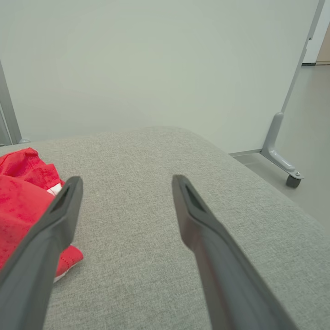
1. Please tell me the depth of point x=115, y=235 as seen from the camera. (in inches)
I'd say 8.6 inches.
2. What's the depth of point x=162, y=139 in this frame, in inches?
Estimated at 16.6 inches.
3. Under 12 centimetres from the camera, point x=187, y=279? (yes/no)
no
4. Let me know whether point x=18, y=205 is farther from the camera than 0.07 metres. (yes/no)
yes
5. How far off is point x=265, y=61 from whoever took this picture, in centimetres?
It's about 82.0 centimetres away.
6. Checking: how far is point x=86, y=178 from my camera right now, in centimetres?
About 28.8 centimetres from the camera.
